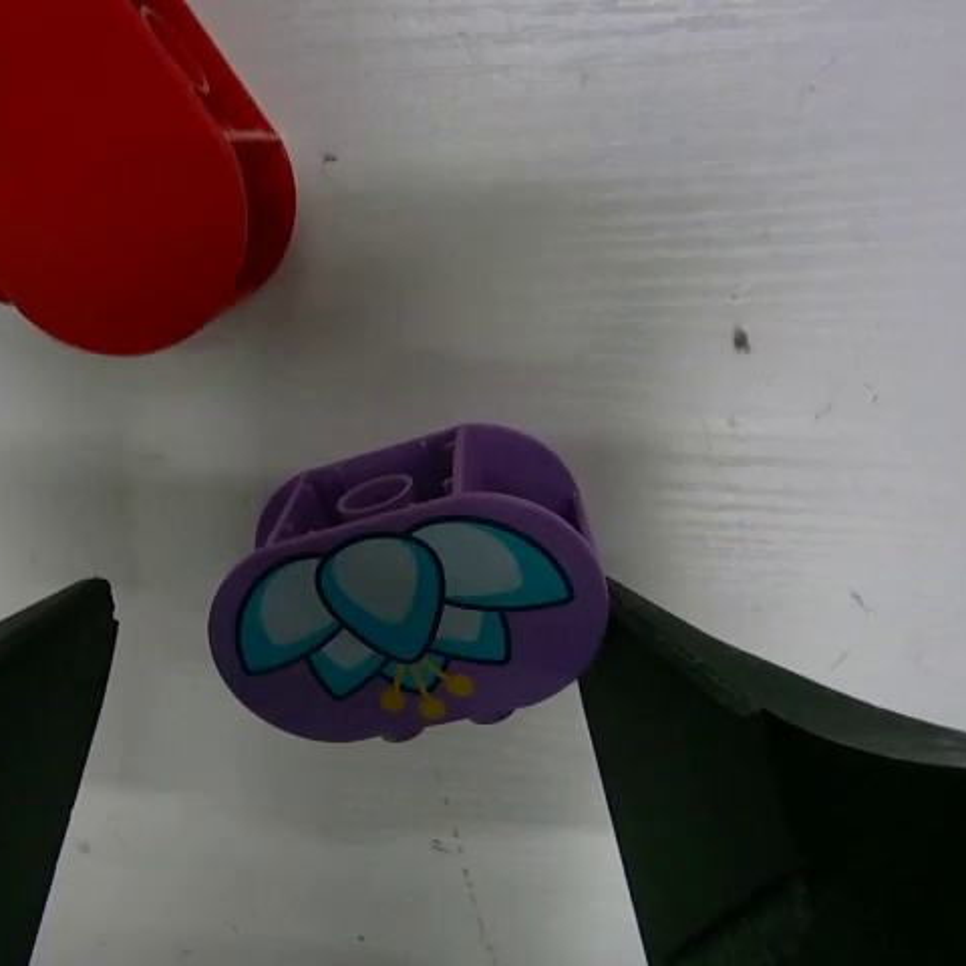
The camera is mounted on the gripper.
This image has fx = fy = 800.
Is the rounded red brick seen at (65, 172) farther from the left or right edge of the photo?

Right

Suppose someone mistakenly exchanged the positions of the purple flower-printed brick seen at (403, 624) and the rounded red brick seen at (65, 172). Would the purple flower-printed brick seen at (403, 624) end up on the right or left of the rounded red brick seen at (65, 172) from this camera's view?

Left

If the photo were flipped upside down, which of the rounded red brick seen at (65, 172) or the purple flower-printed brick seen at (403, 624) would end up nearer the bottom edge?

The rounded red brick

